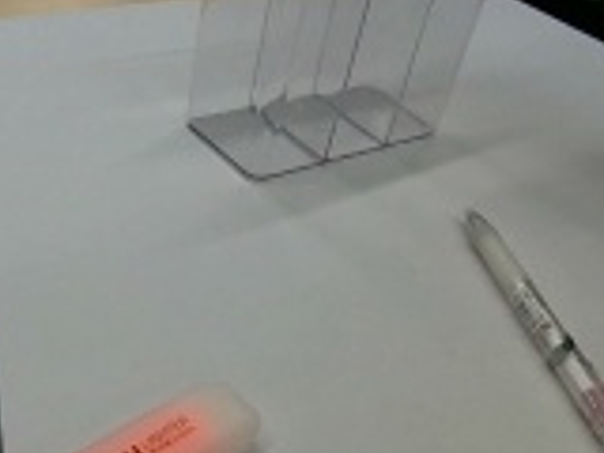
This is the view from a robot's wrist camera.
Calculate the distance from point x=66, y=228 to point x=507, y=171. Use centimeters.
About 23.2 centimeters.
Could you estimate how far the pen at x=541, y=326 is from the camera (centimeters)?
About 32.3 centimeters.
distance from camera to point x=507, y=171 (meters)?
About 0.435 meters.
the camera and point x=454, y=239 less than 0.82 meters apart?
Yes.
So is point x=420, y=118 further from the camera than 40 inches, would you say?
No.
